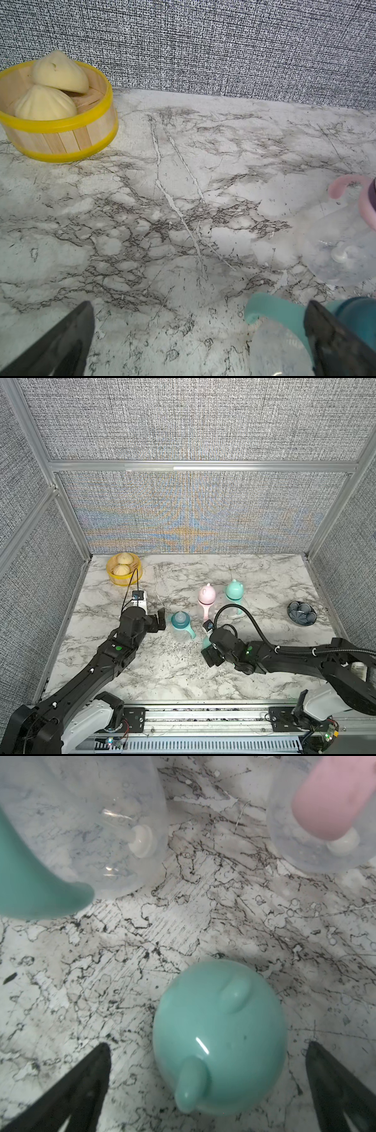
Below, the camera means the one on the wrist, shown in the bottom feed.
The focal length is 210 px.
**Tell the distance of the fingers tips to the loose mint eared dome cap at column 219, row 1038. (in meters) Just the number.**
0.019

